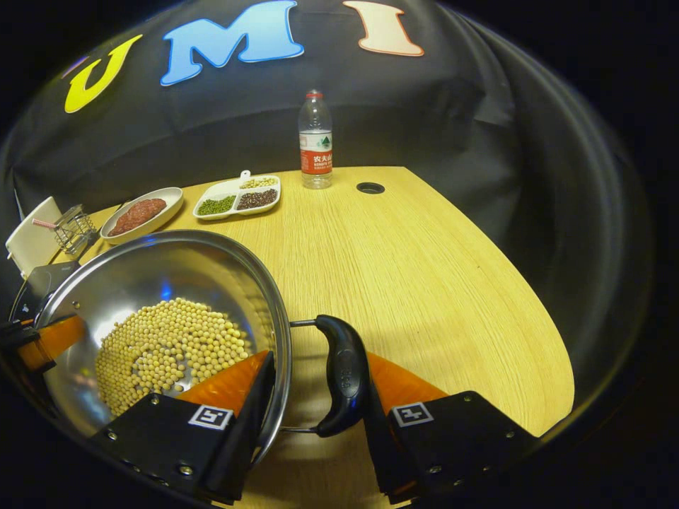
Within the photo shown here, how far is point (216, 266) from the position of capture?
0.588 ft

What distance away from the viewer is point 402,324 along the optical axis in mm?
186

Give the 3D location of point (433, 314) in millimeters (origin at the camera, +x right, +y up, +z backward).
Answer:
(90, -62, -195)

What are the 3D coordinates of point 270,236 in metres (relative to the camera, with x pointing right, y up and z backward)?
(-0.092, 0.028, -0.295)

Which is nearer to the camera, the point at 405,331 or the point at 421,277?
the point at 405,331

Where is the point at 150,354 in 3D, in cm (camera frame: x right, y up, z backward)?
(-16.9, -10.5, -13.3)

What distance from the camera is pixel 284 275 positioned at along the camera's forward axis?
0.236 meters

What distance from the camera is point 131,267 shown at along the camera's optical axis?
16.6 cm

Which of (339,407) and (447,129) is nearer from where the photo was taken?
(339,407)

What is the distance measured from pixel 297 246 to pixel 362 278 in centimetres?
9.7

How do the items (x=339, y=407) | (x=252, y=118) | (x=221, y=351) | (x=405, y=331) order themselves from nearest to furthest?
1. (x=339, y=407)
2. (x=221, y=351)
3. (x=405, y=331)
4. (x=252, y=118)

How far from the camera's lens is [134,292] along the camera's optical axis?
170mm

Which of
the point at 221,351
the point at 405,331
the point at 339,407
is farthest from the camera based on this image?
the point at 405,331

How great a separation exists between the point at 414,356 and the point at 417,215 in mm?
253

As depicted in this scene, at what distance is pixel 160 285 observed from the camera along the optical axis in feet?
0.606

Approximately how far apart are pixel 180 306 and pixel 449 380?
0.260 m

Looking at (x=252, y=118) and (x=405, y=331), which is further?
(x=252, y=118)

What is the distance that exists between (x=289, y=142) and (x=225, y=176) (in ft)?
0.605

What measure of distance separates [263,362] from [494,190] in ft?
2.339

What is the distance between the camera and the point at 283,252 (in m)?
0.268

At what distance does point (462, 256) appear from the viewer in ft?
0.865

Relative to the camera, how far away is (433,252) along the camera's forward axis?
27.0 cm

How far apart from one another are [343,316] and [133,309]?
232 mm
